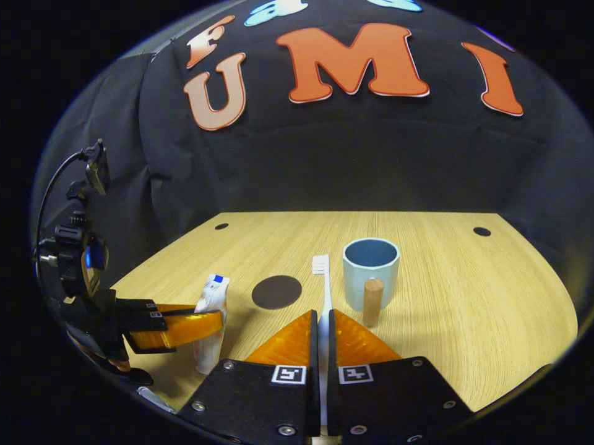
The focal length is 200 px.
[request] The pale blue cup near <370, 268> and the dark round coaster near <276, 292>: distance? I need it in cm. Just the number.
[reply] 16.7
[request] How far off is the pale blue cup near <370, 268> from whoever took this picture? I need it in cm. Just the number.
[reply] 19.7
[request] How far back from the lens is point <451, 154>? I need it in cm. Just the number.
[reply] 36.9
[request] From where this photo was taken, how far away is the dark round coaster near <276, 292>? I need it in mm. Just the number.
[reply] 299
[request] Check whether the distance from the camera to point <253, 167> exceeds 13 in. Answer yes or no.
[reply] yes
